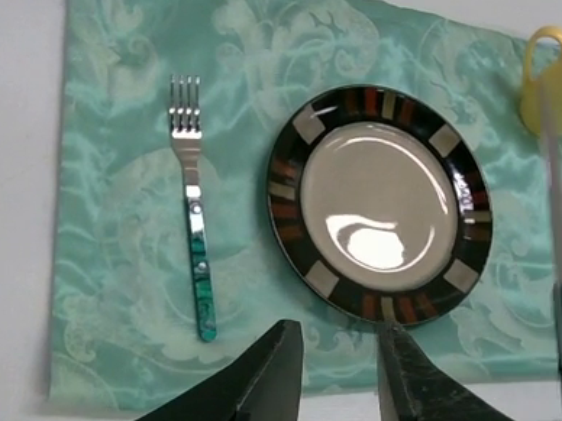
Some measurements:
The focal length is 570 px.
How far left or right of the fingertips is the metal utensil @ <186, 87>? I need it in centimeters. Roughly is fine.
The left/right gap between the gripper fingers and the metal utensil @ <186, 87> measures 14 centimetres to the left.
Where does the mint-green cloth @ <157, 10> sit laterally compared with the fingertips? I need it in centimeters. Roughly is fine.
To be in line with the mint-green cloth @ <157, 10>, the fingertips should slide 16 centimetres to the left.
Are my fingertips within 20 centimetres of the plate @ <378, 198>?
no
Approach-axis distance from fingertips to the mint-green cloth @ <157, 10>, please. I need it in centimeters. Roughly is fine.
The fingertips would come level with the mint-green cloth @ <157, 10> after a forward move of 38 centimetres.
